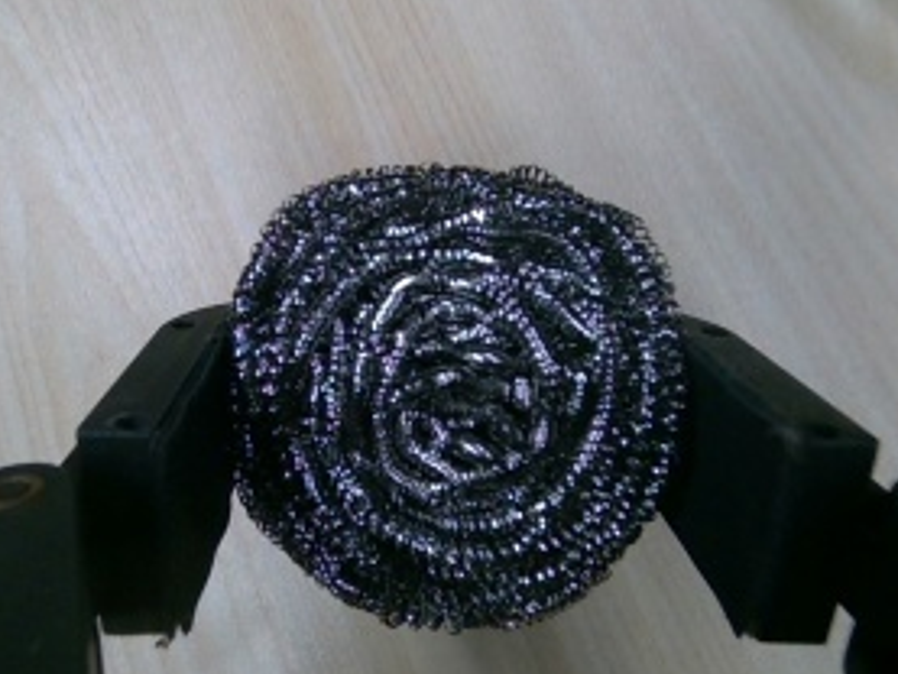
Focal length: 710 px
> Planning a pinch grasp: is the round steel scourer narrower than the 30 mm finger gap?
no
